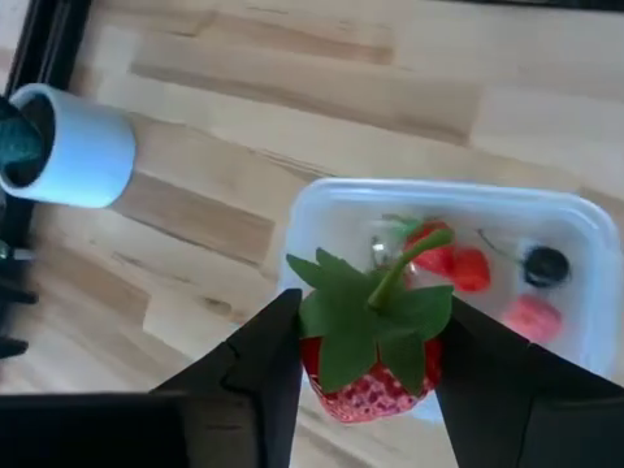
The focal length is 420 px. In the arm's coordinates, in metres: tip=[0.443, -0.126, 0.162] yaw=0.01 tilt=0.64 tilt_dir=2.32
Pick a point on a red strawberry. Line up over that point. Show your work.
Red strawberry: at (469, 273)
Going straight down, the gripper lands at: (372, 311)
Offset right in the image ≈ -0.001 m
Offset up in the image ≈ 0.013 m
Image right, in the arm's axes = (cos(yaw), sin(yaw)) = (cos(0.01), sin(0.01)) = (1.000, 0.010)
Image up, in the arm's axes = (-sin(yaw), cos(yaw)) = (-0.010, 1.000)
Move = offset right * image right + offset up * image up = -0.001 * (1.000, 0.010) + 0.013 * (-0.010, 1.000) = (-0.001, 0.013) m
Goal = tip + move = (0.443, -0.126) + (-0.001, 0.013) = (0.442, -0.113) m
Length of the move = sqrt((-0.001)^2 + 0.013^2) = 0.013 m
Lined up before moving (within 0.02 m)? 0.013 < 0.02, so yes
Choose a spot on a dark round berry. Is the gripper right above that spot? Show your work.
Dark round berry: at (545, 264)
Going straight down, the gripper lands at: (372, 311)
Offset right in the image ≈ 0.041 m
Offset up in the image ≈ 0.018 m
Image right, in the arm's axes = (cos(yaw), sin(yaw)) = (cos(0.01), sin(0.01)) = (1.000, 0.010)
Image up, in the arm's axes = (-sin(yaw), cos(yaw)) = (-0.010, 1.000)
Move = offset right * image right + offset up * image up = 0.041 * (1.000, 0.010) + 0.018 * (-0.010, 1.000) = (0.041, 0.018) m
Goal = tip + move = (0.443, -0.126) + (0.041, 0.018) = (0.484, -0.108) m
Length of the move = sqrt(0.041^2 + 0.018^2) = 0.045 m
Lined up (within 0.02 m)? 0.045 >= 0.02, so no
